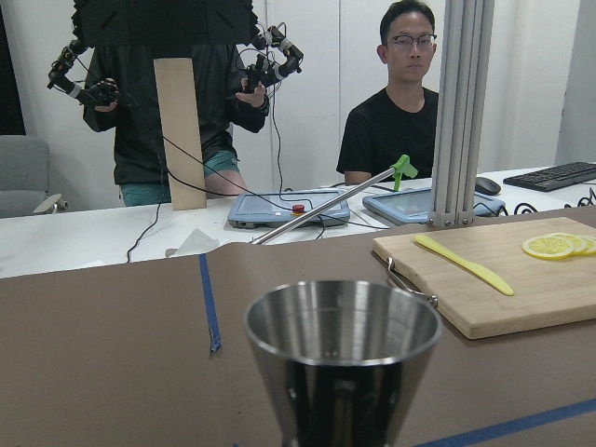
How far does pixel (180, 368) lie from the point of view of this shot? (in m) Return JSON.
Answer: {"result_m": 0.380}
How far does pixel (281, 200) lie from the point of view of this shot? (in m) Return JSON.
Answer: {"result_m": 1.154}
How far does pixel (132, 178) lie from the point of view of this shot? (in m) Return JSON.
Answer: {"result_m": 1.525}
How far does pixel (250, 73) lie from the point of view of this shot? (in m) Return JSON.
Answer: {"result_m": 1.216}
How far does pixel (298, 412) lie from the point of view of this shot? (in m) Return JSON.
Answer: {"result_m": 0.202}
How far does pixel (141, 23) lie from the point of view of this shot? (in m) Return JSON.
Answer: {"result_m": 1.042}
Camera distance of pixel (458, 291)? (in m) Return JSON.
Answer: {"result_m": 0.461}
